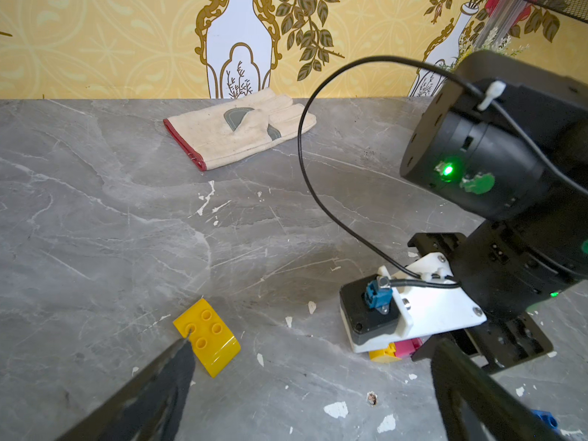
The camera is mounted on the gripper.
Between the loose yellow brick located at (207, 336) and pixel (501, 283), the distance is 23.1 cm.
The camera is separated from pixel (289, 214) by 35.3 cm.
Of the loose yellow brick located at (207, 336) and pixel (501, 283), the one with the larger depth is the loose yellow brick located at (207, 336).
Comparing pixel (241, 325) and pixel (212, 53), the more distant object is pixel (212, 53).
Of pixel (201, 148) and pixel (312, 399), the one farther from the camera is pixel (201, 148).
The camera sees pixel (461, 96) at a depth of 10.6 cm.
